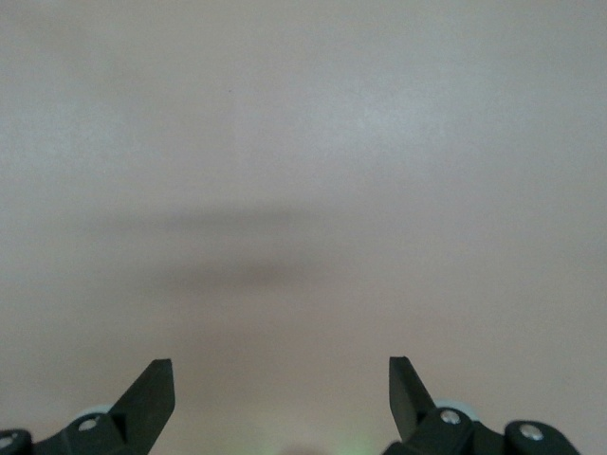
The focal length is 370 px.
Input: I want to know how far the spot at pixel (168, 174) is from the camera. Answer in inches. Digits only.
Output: 23.7
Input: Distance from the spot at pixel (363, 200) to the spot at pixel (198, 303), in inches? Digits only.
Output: 13.2
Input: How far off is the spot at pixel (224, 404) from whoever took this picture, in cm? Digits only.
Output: 67.6
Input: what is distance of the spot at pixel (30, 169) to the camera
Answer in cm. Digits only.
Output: 61.0
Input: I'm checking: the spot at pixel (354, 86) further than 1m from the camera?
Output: no
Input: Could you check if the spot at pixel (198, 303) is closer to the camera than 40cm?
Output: no
